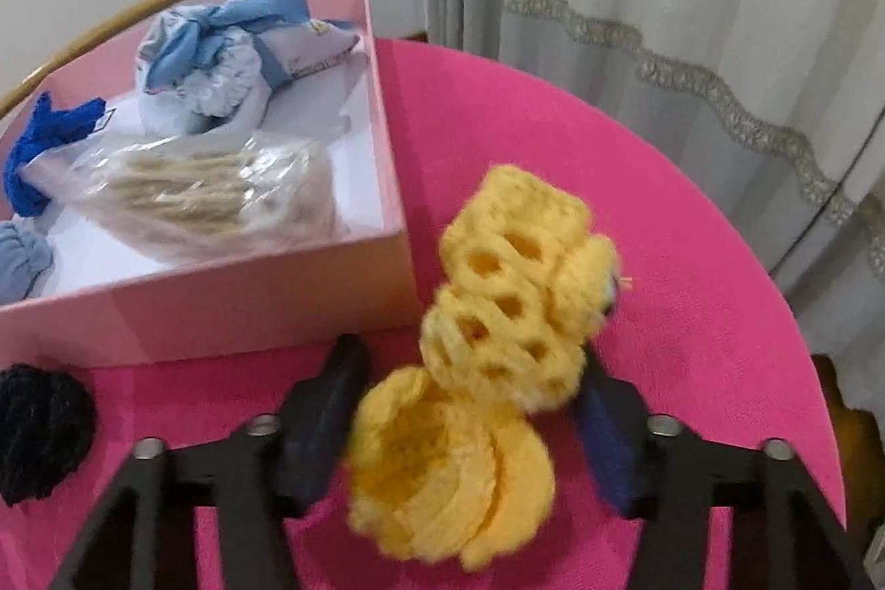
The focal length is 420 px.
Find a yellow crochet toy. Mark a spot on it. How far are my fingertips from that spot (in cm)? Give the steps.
Where the fingertips would meet: pixel (458, 362), depth ≈ 12.9 cm
Yellow crochet toy: pixel (523, 297), depth ≈ 7.9 cm
Forward = object depth - fingertip depth = 7.9 - 12.9 = -5.0 cm
Right of the fingertips ≈ 1.2 cm
Down from the fingertips ≈ -2.7 cm
Straight-line distance = sqrt(forward^2 + right^2 + down^2) = sqrt((-5.0)^2 + 1.2^2 + (-2.7)^2) = 5.8 cm
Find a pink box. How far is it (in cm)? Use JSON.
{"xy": [355, 282], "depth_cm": 9.2}
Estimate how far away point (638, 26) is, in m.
0.719
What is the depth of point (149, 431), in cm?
9.0
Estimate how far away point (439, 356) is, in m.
0.083
